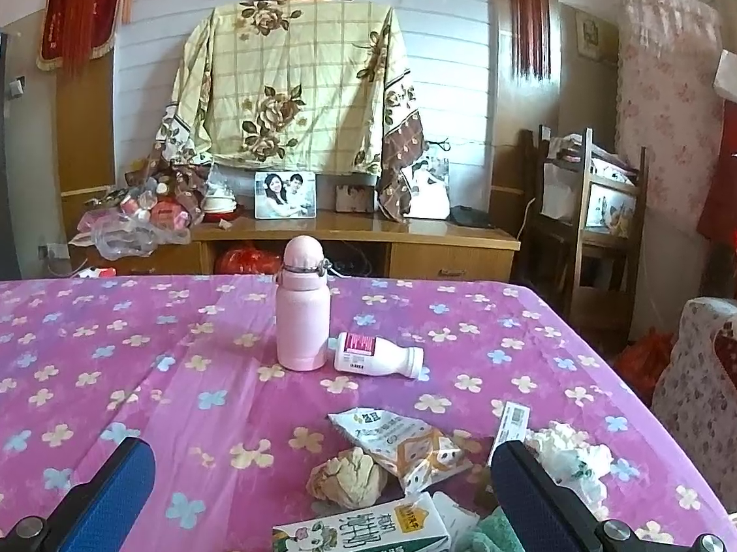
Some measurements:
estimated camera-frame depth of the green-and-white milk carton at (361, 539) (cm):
24
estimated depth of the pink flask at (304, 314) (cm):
48
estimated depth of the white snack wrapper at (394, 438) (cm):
38
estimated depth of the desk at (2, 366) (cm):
49
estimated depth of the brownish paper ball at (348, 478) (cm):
31
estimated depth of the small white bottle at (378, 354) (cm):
49
